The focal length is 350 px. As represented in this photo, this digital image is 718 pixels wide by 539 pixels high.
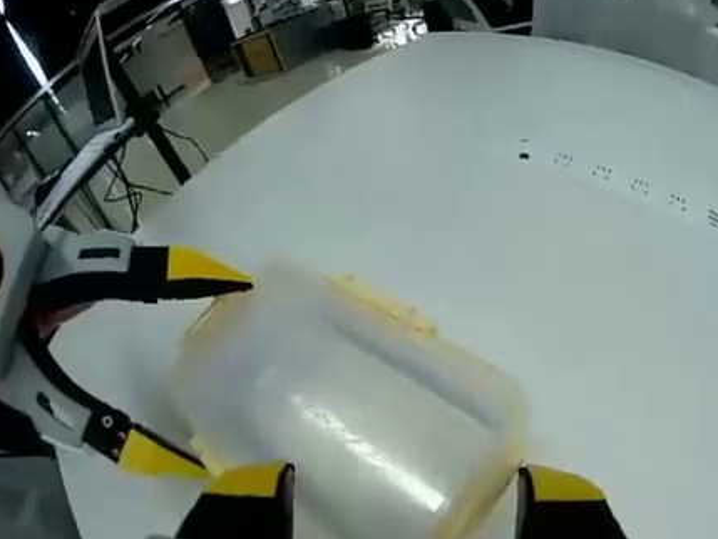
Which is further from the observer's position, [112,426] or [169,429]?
[169,429]

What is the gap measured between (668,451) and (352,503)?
18.5cm

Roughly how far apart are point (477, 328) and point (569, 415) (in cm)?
8.3

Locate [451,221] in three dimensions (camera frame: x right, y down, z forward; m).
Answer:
(0.078, -0.041, 0.292)

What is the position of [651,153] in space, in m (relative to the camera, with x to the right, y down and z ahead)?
(0.324, -0.143, 0.281)

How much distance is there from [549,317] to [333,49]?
484.5 centimetres

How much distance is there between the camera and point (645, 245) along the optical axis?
21.4 centimetres

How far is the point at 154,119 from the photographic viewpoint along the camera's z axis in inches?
24.93

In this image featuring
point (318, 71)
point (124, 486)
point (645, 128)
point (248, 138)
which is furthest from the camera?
point (318, 71)

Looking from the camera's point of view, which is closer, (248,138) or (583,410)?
(583,410)

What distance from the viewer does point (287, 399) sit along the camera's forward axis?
0.200 meters

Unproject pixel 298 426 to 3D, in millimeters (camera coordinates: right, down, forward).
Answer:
(-37, 90, 189)

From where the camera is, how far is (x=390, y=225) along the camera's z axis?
1.019ft

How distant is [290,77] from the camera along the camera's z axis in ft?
11.303

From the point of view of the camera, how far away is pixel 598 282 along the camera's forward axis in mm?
210

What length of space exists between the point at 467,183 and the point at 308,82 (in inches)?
128.82

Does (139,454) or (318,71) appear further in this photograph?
(318,71)

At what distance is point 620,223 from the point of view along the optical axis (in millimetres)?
235

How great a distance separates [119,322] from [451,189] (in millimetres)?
409

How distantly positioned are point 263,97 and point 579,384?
3.662 meters

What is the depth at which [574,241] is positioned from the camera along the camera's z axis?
23.9 cm

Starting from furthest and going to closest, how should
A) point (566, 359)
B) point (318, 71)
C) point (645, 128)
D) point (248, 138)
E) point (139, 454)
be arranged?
point (318, 71), point (248, 138), point (645, 128), point (566, 359), point (139, 454)

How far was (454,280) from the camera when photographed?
250 mm
